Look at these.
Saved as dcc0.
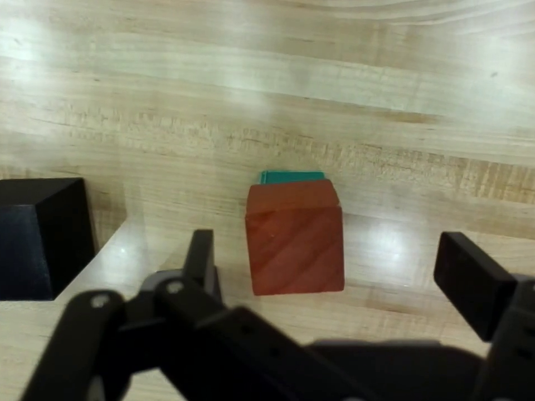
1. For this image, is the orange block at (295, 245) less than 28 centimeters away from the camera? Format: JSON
{"value": true}
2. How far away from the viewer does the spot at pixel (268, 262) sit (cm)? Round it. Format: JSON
{"value_cm": 21}
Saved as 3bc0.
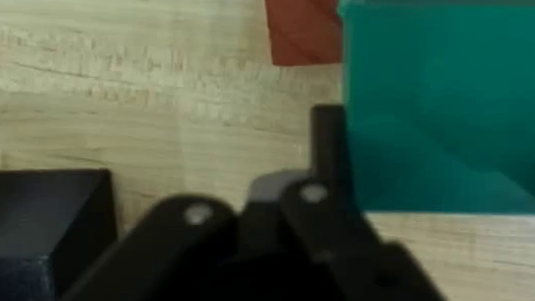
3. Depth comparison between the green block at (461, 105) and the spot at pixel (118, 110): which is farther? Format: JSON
{"value": "spot at pixel (118, 110)"}
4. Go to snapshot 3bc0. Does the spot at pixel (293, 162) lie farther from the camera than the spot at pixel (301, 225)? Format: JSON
{"value": true}
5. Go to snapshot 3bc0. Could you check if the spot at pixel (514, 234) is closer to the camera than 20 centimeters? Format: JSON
{"value": false}
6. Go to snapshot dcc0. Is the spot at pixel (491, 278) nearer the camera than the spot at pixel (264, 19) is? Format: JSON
{"value": true}
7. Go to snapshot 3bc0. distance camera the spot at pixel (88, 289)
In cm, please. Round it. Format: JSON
{"value_cm": 10}
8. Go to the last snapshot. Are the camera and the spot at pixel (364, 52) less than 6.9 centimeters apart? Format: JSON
{"value": false}
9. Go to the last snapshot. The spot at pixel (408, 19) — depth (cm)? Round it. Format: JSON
{"value_cm": 14}
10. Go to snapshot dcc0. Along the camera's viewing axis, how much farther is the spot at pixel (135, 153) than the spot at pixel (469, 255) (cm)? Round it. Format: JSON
{"value_cm": 16}
